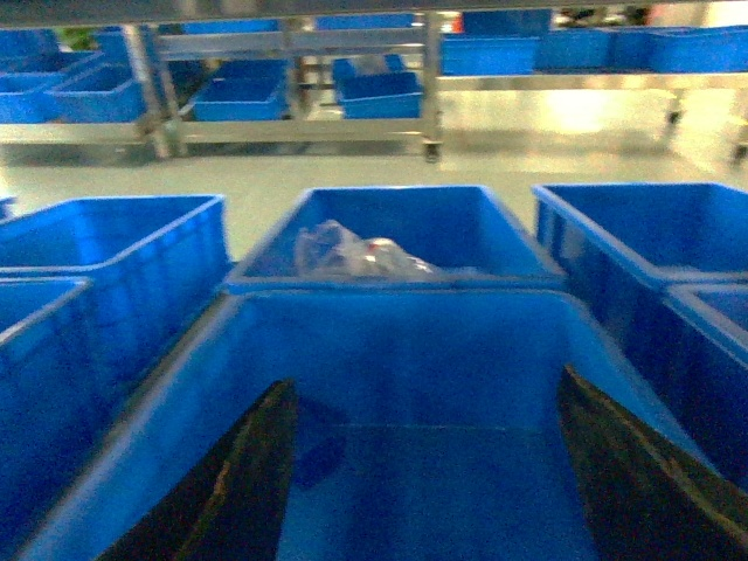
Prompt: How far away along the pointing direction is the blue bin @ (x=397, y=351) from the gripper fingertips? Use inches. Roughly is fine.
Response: 12 inches.

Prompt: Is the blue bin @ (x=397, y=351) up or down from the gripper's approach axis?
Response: Down.

